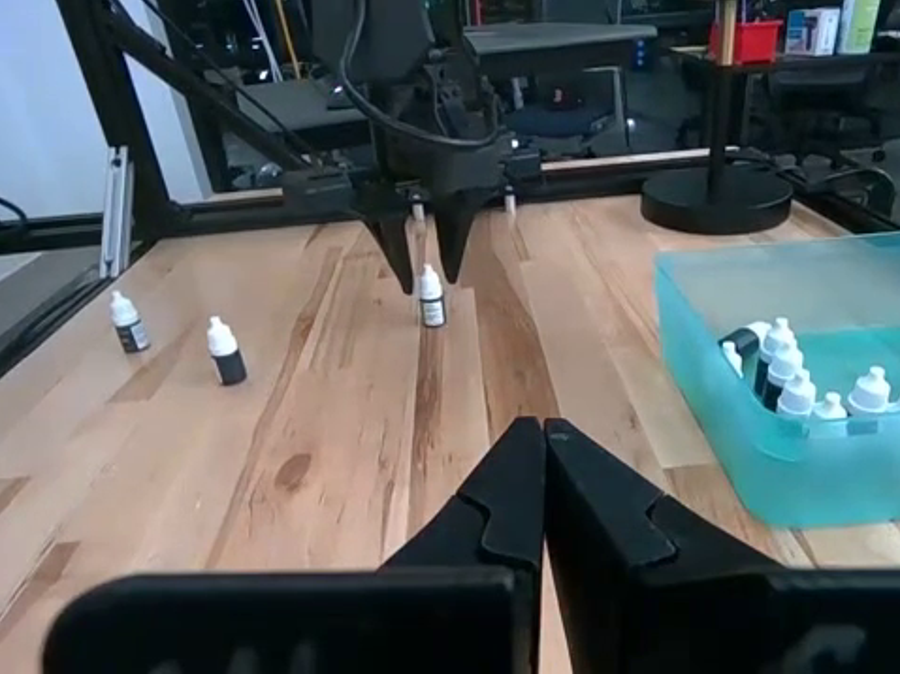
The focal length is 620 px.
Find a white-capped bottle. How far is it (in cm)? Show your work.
Pixel: (125, 315)
Opposite edges: (114, 291), (138, 350)
Size in the image = √((138 - 114)² + (350 - 291)²) = 64 px
True size ≈ 4.9 cm
Distance = focal length · true size / size in the image = 620 · 4.9 / 64 = 47.5 cm
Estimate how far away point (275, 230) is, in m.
0.728
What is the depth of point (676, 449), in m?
0.329
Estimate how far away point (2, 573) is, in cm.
29.0
